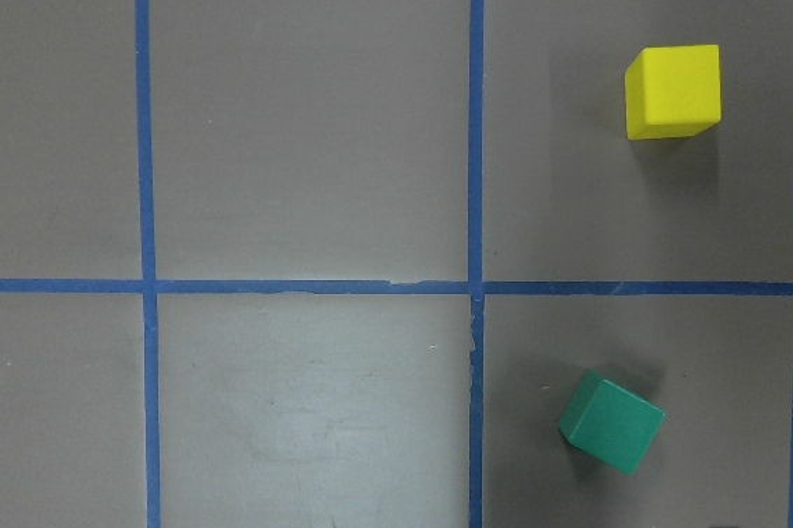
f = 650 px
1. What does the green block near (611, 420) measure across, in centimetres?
6.4 centimetres
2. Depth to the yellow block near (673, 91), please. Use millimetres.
418 millimetres
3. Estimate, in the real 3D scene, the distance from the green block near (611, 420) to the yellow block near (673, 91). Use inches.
8.6 inches
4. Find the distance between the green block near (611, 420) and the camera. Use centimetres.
42.9 centimetres
